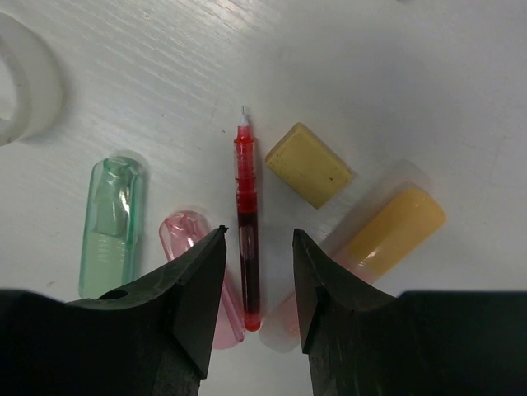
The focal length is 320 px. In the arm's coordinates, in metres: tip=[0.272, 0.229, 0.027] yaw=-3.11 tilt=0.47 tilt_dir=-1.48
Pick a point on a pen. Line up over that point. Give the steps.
Pen: pixel (244, 142)
Where the gripper would land: (259, 229)
Gap right in the picture ≈ -0.006 m
Gap up in the picture ≈ 0.042 m
Picture right, in the arm's axes = (cos(yaw), sin(yaw)) = (cos(-3.11), sin(-3.11)) = (-1.000, -0.032)
Picture up, in the arm's axes = (-sin(yaw), cos(yaw)) = (0.032, -1.000)
Move = gap right × picture right + gap up × picture up = -0.006 × (-1.000, -0.032) + 0.042 × (0.032, -1.000) = (0.007, -0.042) m
New position = tip + move = (0.272, 0.229) + (0.007, -0.042) = (0.279, 0.187) m
Length of the move = √(0.007² + (-0.042)²) = 0.043 m
Lined up before moving (within 0.02 m)? 0.043 ≥ 0.02, so no
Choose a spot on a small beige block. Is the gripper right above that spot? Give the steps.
Small beige block: pixel (300, 158)
Where the gripper would land: (259, 229)
Gap right in the picture ≈ 0.018 m
Gap up in the picture ≈ 0.036 m
Picture right, in the arm's axes = (cos(yaw), sin(yaw)) = (cos(-3.11), sin(-3.11)) = (-1.000, -0.032)
Picture up, in the arm's axes = (-sin(yaw), cos(yaw)) = (0.032, -1.000)
Move = gap right × picture right + gap up × picture up = 0.018 × (-1.000, -0.032) + 0.036 × (0.032, -1.000) = (-0.017, -0.037) m
New position = tip + move = (0.272, 0.229) + (-0.017, -0.037) = (0.255, 0.192) m
Length of the move = √((-0.017)² + (-0.037)²) = 0.041 m
Lined up (within 0.02 m)? 0.041 ≥ 0.02, so no
